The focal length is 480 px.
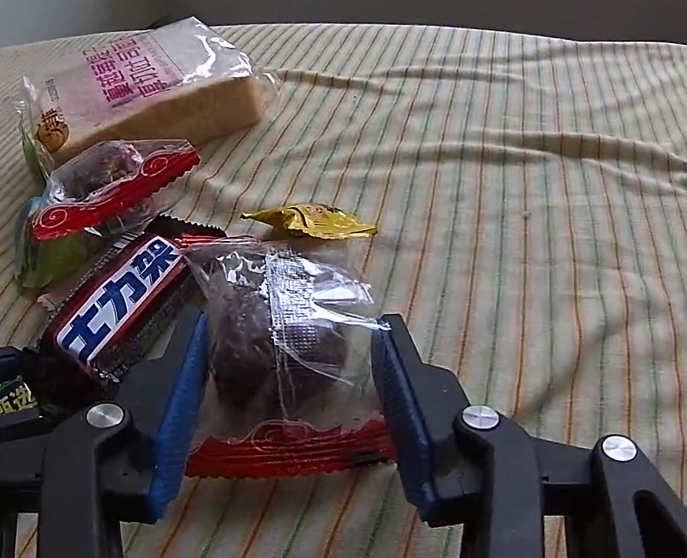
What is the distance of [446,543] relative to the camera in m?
0.10

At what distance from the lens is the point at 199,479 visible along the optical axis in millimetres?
114

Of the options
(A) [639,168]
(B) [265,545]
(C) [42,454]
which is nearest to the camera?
(C) [42,454]

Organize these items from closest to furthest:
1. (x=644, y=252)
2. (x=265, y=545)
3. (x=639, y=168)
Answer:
(x=265, y=545) → (x=644, y=252) → (x=639, y=168)

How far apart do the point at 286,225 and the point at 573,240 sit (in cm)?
10.3

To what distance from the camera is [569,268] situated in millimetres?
153

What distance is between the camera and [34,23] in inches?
18.95

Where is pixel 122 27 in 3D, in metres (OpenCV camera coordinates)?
(-0.358, -0.405, 0.651)

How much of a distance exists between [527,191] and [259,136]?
12.2cm

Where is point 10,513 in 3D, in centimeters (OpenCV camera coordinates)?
(-5.5, 4.4, 6.2)

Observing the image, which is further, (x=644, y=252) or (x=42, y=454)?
(x=644, y=252)

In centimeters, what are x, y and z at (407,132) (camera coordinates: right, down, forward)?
(3.0, -6.5, 21.1)

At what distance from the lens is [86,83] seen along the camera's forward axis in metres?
0.19

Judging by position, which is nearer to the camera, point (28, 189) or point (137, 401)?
point (137, 401)

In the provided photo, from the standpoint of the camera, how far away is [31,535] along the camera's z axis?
0.10 metres

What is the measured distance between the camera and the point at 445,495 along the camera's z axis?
2.73 inches

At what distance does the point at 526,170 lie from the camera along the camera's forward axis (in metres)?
0.19

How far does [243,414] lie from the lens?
10.4 centimetres

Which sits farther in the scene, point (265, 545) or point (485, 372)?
point (485, 372)

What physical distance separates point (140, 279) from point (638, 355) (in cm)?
15.3

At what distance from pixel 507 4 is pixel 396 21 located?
0.18 m

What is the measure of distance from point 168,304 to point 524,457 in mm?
105

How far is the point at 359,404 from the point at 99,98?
0.17m
